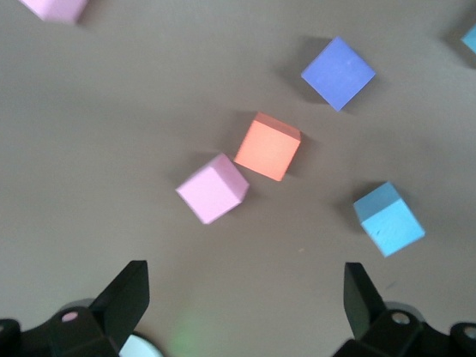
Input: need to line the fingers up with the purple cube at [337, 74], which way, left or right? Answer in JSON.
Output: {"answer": "right"}
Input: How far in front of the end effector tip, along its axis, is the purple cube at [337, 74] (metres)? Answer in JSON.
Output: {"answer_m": 0.227}
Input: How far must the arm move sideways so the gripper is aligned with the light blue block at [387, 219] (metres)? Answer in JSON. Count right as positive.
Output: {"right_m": 0.162}
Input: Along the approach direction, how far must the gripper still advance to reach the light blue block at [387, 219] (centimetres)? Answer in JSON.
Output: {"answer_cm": 25.2}
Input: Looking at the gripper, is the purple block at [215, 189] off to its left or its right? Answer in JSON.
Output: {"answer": "left"}
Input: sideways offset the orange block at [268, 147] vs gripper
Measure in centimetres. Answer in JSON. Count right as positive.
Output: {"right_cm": 1.2}
